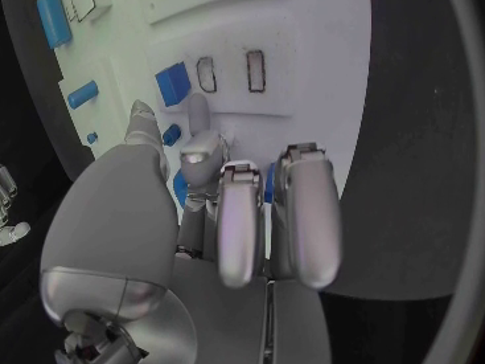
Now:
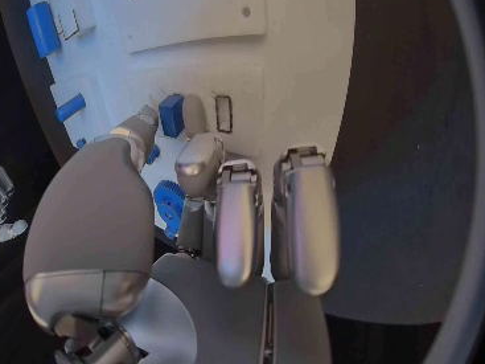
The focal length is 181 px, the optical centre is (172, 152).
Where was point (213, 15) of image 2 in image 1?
out of view
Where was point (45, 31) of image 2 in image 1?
[56, 19]
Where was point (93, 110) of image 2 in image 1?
[106, 97]
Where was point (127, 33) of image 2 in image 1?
[149, 2]
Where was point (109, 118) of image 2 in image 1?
[123, 105]
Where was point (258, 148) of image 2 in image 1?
[291, 107]
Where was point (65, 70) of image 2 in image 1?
[76, 59]
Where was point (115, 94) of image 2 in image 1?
[132, 75]
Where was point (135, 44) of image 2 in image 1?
[158, 11]
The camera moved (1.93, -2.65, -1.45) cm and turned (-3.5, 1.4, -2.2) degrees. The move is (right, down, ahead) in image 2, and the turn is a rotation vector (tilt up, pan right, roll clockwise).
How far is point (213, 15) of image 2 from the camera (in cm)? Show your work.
Match in image 1: out of view, so can't triangulate
Depth ≈ 9.4 cm
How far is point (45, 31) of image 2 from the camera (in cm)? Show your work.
Match in image 1: (56, 19)
Lens distortion: too large to triangulate
Depth ≈ 18.6 cm
